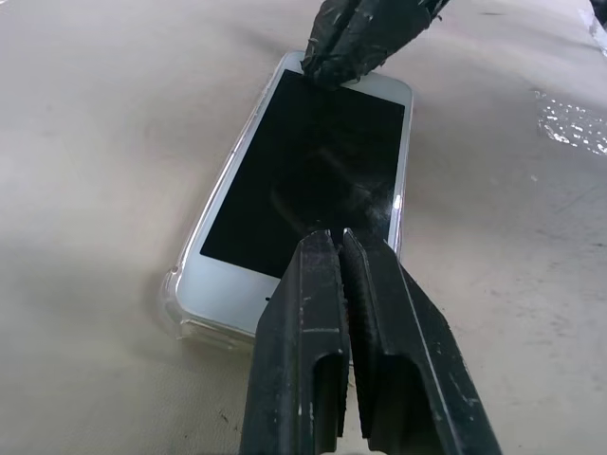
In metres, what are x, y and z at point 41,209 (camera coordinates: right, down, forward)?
(-0.078, -0.006, 0.110)

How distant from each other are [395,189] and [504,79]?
13.5cm

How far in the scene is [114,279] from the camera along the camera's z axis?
0.335 feet

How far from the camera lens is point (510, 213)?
0.481 feet

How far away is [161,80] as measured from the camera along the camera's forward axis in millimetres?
152

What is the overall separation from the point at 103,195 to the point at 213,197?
35mm

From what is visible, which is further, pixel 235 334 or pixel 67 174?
pixel 67 174

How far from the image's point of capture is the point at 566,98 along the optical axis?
0.213 meters

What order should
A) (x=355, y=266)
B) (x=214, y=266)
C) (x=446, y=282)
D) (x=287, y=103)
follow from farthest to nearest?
(x=287, y=103)
(x=446, y=282)
(x=214, y=266)
(x=355, y=266)

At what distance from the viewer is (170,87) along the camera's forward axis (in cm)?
15.1

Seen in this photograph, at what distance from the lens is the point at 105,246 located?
0.350ft

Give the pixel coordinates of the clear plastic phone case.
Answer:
(175,300)

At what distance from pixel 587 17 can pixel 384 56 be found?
282 mm

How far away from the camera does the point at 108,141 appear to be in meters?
0.129

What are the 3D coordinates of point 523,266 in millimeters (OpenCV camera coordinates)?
(78, 13, 132)

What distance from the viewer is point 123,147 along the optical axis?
5.06 inches

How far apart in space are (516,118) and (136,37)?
0.188 meters

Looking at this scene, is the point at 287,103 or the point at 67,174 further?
the point at 287,103
